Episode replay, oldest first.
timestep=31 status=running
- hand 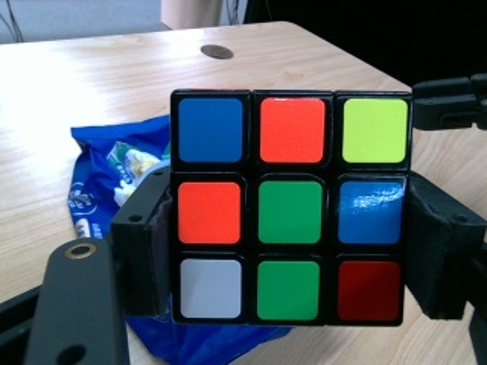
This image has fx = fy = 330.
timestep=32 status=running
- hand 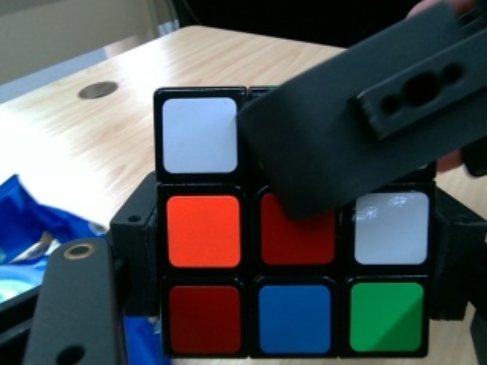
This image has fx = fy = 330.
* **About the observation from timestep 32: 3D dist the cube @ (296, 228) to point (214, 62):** 417 mm
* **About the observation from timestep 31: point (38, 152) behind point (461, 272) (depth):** 194 mm
